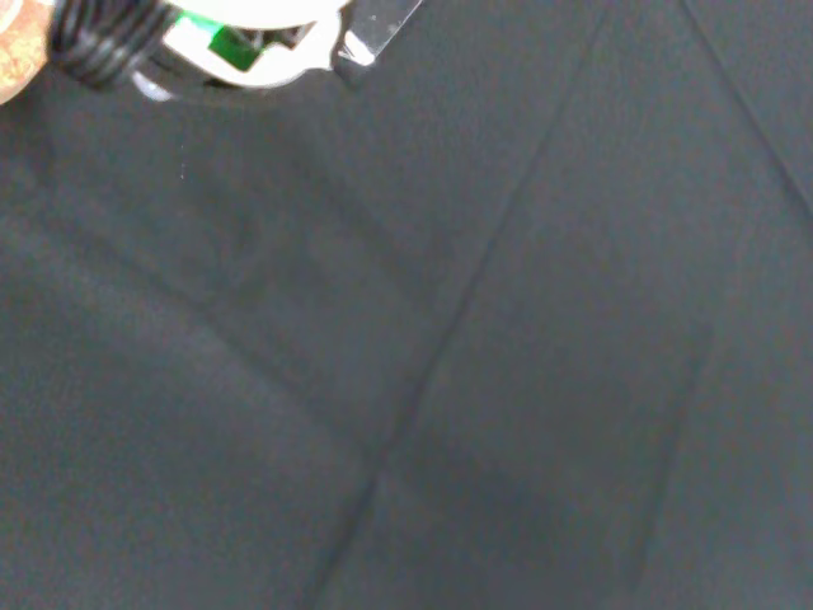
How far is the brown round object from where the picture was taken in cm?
about 26.0 centimeters

